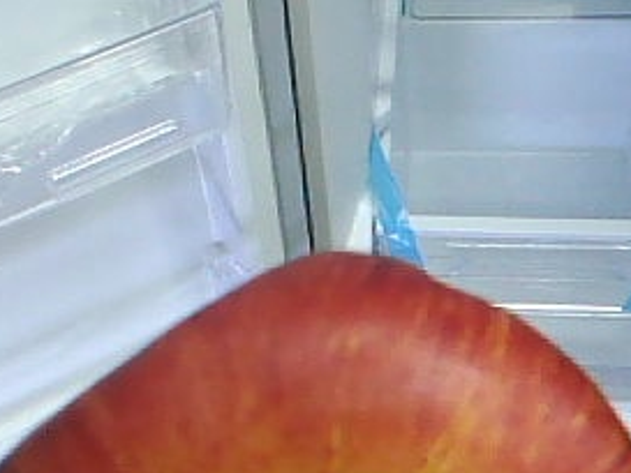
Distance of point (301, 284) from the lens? In camera coordinates, point (301, 284) has a depth of 10.0 cm.
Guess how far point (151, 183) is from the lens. The z-distance from the camera to point (151, 183) is 72.2 cm.
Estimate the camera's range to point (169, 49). The distance from the camera to point (169, 49) comes out to 57.8 cm.
